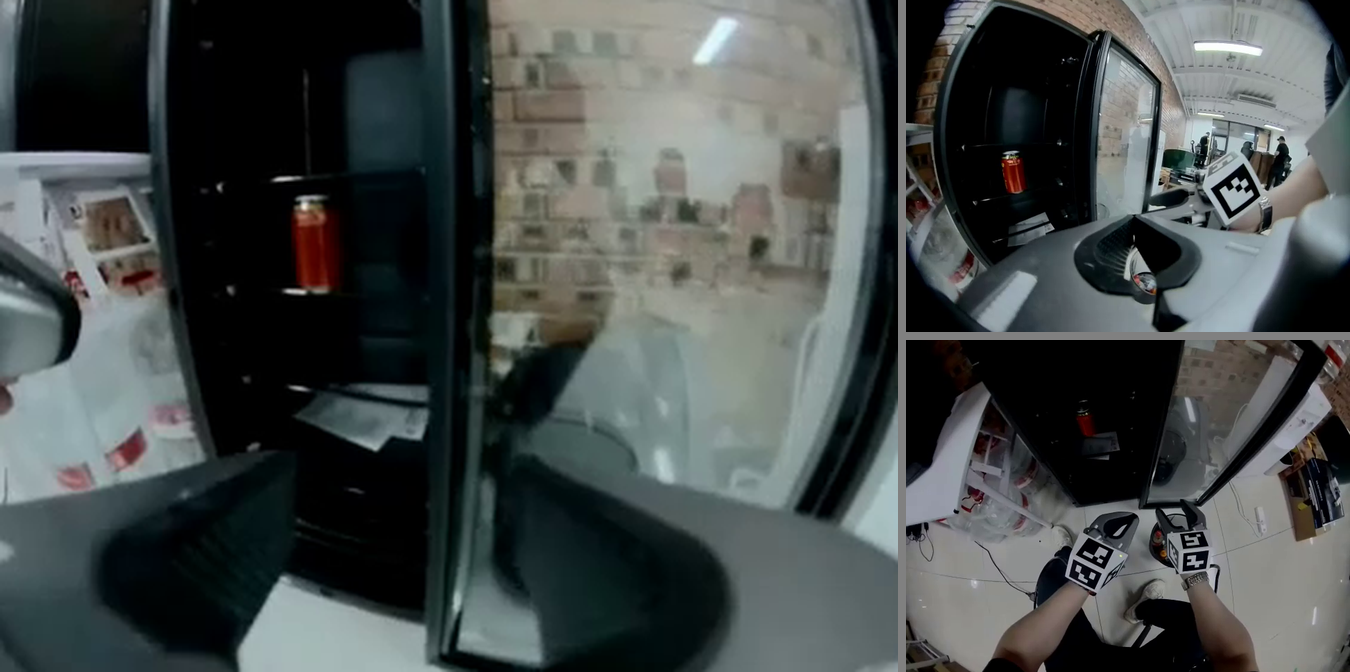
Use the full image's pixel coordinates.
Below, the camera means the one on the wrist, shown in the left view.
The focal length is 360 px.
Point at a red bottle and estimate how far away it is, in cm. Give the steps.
Pixel: (314, 246)
Edge pixels: (316, 197), (316, 292)
Span in pixels = 292 - 197 = 95 px
Real span: about 11.5 cm
Depth = focal length * real span / span in pixels = 360 * 11.5 / 95 = 43.6 cm
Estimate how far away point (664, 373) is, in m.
0.516
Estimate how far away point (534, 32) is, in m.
0.554
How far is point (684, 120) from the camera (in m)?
0.518
